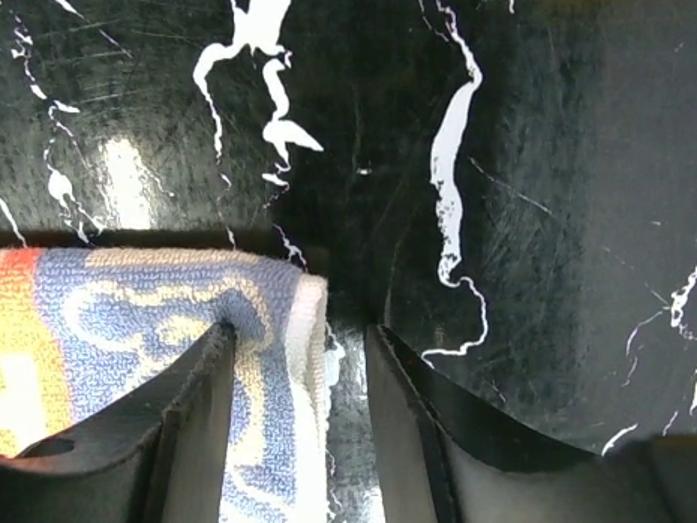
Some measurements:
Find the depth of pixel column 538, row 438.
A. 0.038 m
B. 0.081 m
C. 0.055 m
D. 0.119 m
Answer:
B
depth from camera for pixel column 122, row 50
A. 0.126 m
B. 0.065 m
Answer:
A
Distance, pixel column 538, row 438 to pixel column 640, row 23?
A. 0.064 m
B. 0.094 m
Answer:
B
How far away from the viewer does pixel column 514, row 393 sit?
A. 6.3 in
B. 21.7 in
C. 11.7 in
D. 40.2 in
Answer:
A
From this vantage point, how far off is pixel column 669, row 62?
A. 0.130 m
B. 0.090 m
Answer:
A
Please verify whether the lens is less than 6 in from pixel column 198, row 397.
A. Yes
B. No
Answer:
A
